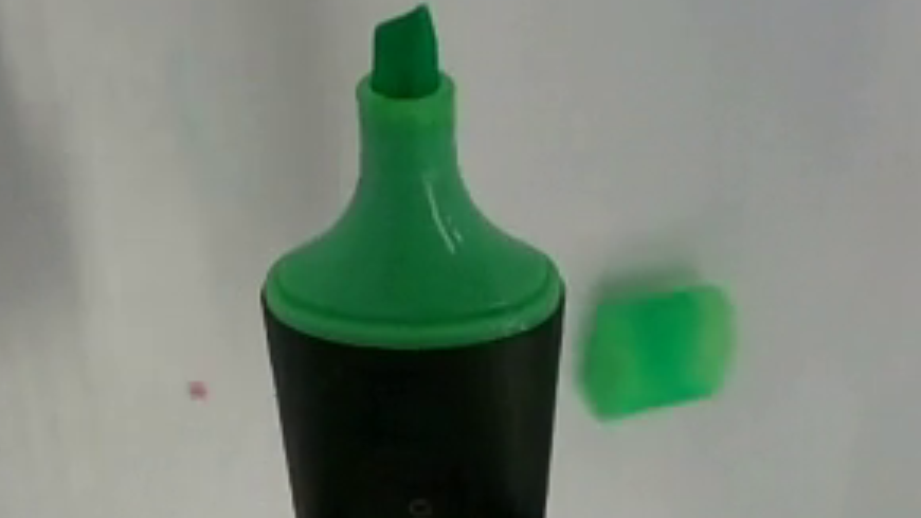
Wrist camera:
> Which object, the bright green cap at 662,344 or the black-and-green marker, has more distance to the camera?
the bright green cap
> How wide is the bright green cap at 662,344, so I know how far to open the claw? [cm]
2.4 cm
